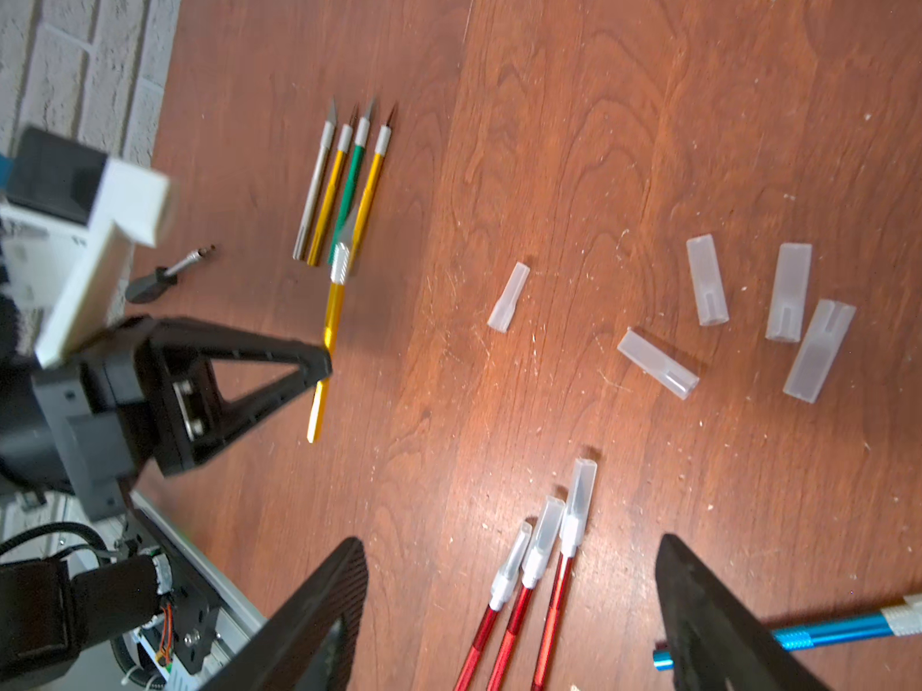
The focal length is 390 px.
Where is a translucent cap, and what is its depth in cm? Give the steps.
Pixel: (574, 519)
Edges: (566, 555), (588, 459)
Apparent size = sqrt((588 - 566)**2 + (555 - 459)**2) = 98 px
Physical size ~ 5.0 cm
Depth = focal length * physical size / apparent size = 390 * 5.0 / 98 = 19.9 cm
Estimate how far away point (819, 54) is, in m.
0.177
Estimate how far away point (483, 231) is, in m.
0.257
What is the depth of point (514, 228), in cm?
24.6
